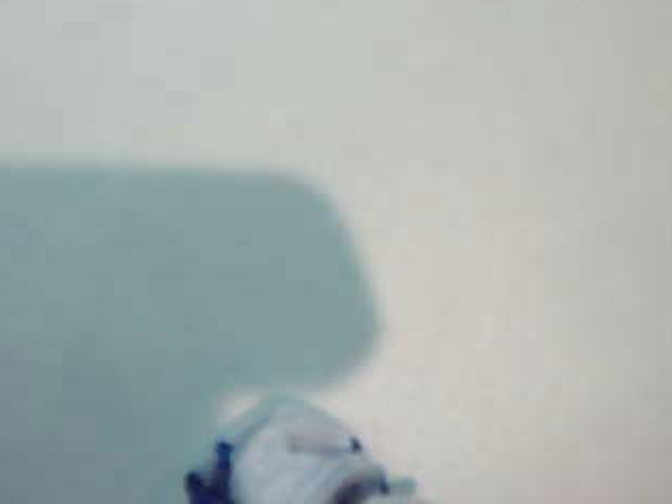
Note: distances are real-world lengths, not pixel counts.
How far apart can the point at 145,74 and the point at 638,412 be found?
73mm

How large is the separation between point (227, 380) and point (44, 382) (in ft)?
0.068

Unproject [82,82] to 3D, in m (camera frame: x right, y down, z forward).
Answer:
(-0.030, -0.020, 0.119)

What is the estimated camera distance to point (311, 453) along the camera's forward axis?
0.360ft

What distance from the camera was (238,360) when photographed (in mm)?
117

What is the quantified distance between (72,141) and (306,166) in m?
0.028

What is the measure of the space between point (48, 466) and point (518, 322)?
0.187 ft

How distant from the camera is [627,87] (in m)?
0.123

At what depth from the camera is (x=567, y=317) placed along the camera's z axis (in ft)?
0.393

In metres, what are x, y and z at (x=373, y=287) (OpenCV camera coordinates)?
(0.005, 0.004, 0.119)

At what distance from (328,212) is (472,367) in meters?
0.026

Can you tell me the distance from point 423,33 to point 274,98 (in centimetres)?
2.1

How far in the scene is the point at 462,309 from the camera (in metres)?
0.119

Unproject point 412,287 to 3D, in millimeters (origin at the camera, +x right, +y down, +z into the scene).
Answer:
(9, 4, 119)

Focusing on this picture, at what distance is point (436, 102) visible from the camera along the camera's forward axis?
4.78 inches

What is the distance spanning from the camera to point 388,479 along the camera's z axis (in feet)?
0.383

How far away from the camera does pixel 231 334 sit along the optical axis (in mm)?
117

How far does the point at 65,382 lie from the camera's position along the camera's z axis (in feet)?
0.380
